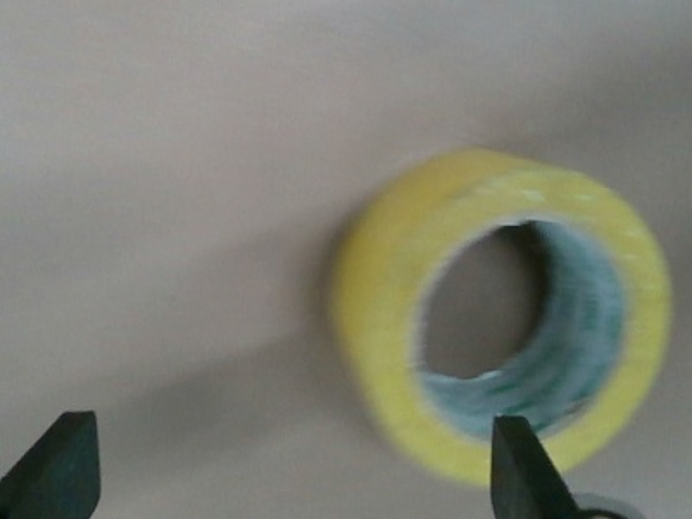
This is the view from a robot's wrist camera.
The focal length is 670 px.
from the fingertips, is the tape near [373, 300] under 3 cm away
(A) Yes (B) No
B

